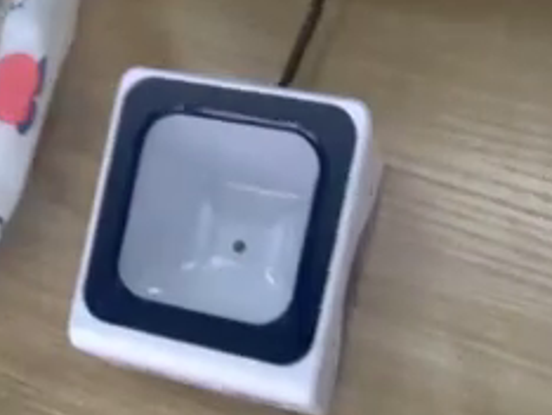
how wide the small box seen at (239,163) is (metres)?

0.09 metres

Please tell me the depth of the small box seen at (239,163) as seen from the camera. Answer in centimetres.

27 centimetres

